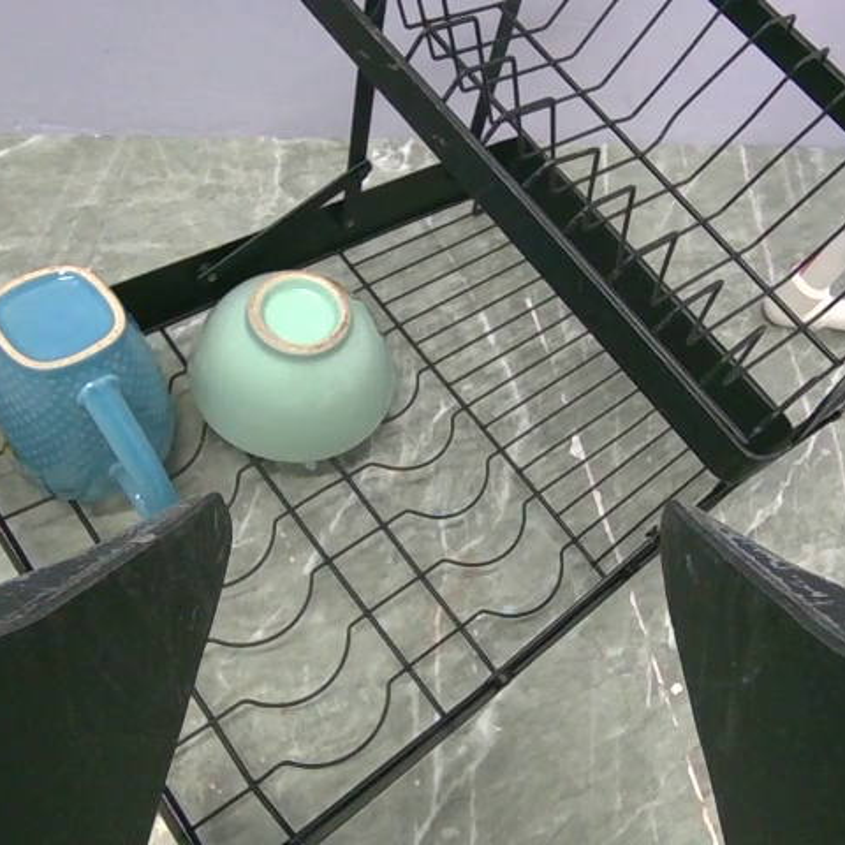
is the mug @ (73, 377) too far away for the fingertips if they can only reach 0.3 m? Answer yes or no.
no
In this photo, with respect to the mint-green bowl @ (291, 360), does the mug appear left or right?
left
If the camera-carrying gripper advances 0.4 m, do the fingertips stop short of the point even with the mint-green bowl @ (291, 360)? Answer yes or no.
no
